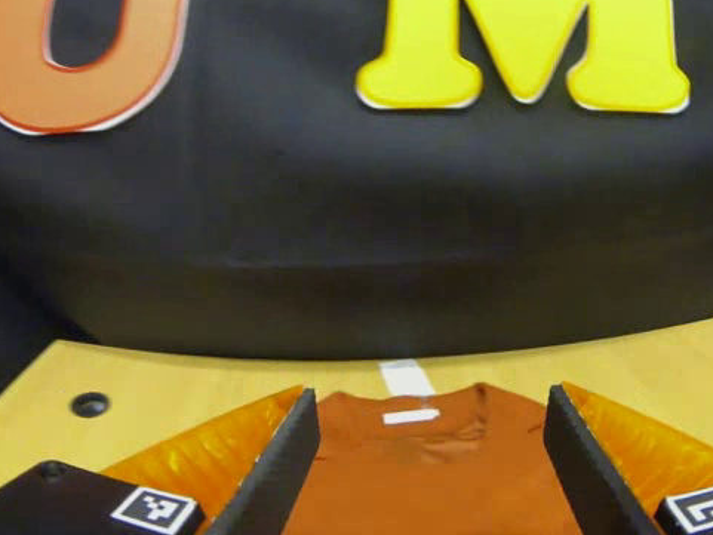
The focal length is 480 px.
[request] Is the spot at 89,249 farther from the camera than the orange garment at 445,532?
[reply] yes
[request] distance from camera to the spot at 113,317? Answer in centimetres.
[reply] 56.9 cm
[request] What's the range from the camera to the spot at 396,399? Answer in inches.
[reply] 20.5 in
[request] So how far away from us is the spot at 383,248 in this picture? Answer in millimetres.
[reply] 489 mm
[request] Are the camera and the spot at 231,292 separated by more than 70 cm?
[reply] no
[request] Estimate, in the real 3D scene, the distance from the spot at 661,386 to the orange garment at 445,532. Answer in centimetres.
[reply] 34.8 cm
